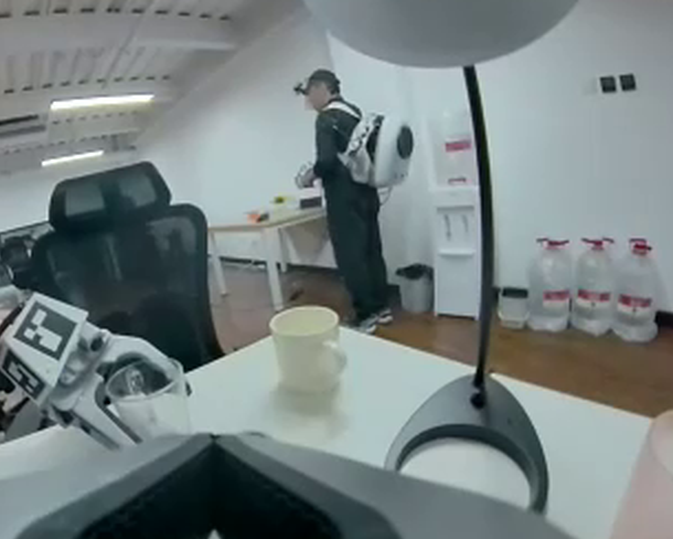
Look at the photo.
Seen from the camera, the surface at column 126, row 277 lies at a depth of 79 cm.
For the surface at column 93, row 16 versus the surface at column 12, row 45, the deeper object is the surface at column 93, row 16.
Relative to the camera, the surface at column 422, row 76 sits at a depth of 224 cm.
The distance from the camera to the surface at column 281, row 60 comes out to 298 cm.
